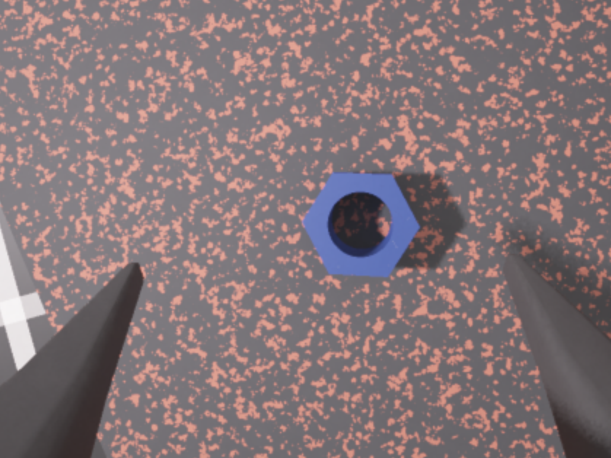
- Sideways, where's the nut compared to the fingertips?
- 12 mm right
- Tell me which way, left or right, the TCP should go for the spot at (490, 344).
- right
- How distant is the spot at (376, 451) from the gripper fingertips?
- around 139 mm
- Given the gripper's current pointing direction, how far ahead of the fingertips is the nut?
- around 57 mm
